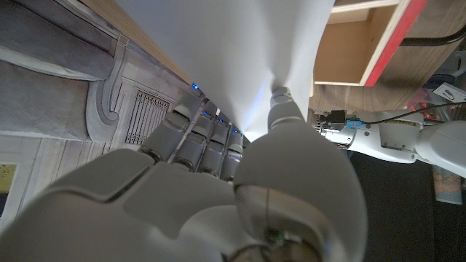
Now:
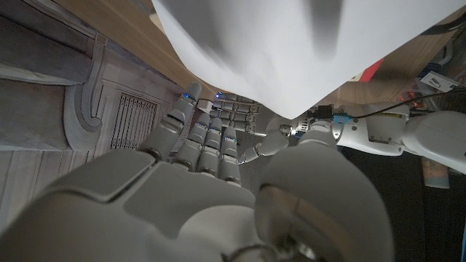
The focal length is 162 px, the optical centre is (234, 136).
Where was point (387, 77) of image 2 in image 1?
[394, 85]
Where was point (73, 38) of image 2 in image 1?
[99, 38]
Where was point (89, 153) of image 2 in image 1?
[105, 145]
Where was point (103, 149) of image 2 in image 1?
[119, 142]
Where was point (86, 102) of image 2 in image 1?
[106, 98]
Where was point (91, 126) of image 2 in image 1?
[109, 119]
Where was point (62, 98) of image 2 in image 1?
[86, 92]
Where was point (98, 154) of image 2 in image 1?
[114, 147]
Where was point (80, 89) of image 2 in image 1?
[102, 85]
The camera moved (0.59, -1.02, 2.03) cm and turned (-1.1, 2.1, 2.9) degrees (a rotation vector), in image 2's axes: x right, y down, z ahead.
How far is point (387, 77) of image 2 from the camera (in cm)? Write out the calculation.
Same point in image 1: (394, 85)
Lens distortion: small
Without the rotation = (394, 85) rotated by (1.1, -2.1, -2.9) degrees = (381, 76)
Parallax in x = 381 − 387 = -6 px, too small to triangulate
Depth by eye ≈ 31.5 cm
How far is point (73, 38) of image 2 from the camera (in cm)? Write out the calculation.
Same point in image 1: (99, 38)
Lens distortion: small, but non-square pixels can throw off triangulation
Depth by eye ≈ 44.3 cm
